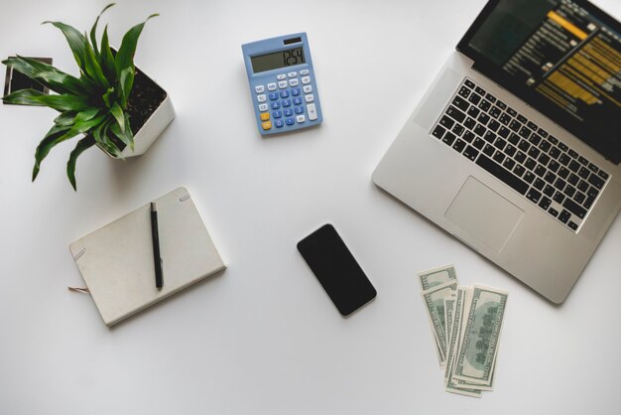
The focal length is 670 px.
**Which spans more at its longest, the laptop keyboard or the banknote at pixel (480,337)?**
The laptop keyboard

**Please, the length of the black smartphone at pixel (336,269)? Answer in centimeters. Say it as you would aloud.**
Thirteen centimetres

**What does the black smartphone at pixel (336,269) measure across? Answer in centimeters. Say it as you would aloud.**
Six centimetres

